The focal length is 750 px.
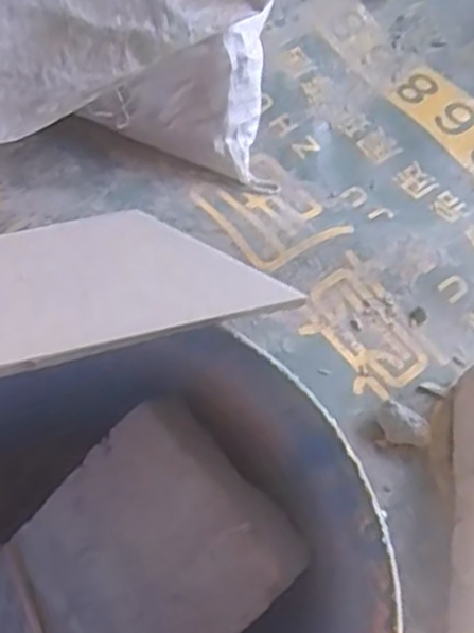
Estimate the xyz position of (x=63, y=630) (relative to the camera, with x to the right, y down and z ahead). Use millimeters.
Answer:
(-83, 149, 348)

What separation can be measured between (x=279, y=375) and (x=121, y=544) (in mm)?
110

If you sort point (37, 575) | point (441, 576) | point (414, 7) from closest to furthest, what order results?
point (37, 575), point (441, 576), point (414, 7)

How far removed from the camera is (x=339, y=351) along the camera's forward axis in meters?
0.607

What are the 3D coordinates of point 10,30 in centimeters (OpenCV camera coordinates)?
(-16.1, -20.4, 51.2)

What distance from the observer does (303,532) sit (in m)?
0.347

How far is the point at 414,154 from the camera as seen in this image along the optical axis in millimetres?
707

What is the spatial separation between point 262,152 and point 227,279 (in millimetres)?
378

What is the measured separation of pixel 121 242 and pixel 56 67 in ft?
0.945

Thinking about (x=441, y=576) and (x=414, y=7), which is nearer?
(x=441, y=576)

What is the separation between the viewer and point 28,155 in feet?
2.005

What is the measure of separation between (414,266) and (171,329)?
1.267 feet

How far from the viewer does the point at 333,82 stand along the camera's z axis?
72.9 cm

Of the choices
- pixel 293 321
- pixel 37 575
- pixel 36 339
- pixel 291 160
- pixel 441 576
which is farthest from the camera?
pixel 291 160

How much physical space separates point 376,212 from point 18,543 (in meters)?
0.430

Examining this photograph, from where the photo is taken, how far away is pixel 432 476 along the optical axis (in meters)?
0.570

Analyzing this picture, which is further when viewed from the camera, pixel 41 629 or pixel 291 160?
pixel 291 160

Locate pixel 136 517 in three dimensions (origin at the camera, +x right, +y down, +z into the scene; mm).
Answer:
(-47, 92, 340)

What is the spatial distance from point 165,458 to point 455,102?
542 millimetres

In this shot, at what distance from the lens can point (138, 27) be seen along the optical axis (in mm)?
553

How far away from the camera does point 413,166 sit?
69.9 centimetres

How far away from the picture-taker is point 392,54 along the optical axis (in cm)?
76.3

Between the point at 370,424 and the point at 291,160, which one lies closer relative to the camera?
the point at 370,424
